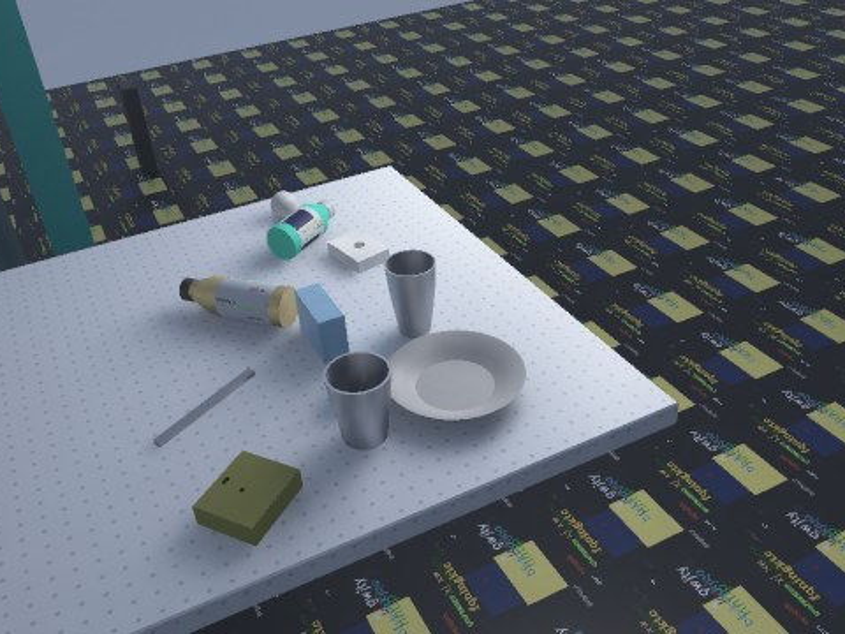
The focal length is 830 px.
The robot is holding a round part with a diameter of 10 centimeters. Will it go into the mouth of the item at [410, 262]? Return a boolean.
false
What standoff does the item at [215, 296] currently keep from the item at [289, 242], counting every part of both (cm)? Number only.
11
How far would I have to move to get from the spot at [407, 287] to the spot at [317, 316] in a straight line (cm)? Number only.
11
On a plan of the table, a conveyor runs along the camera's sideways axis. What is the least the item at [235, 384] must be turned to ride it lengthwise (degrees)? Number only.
55
